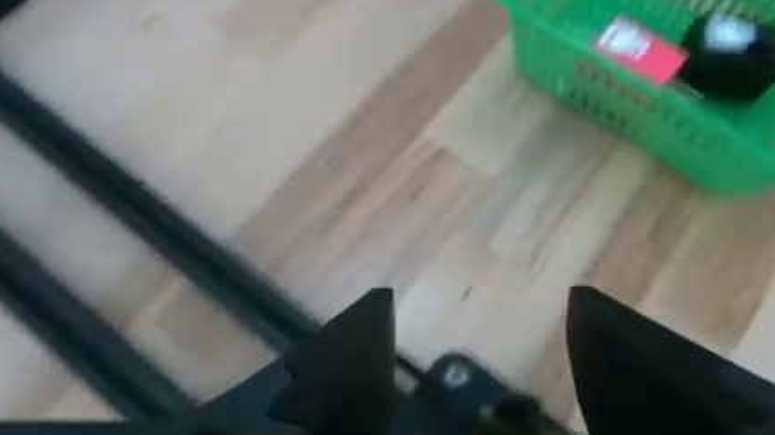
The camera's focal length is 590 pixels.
Work out how far the gripper fingertips are from the green bin located at (x=701, y=35). Give it in inches. Around 9.1 in.
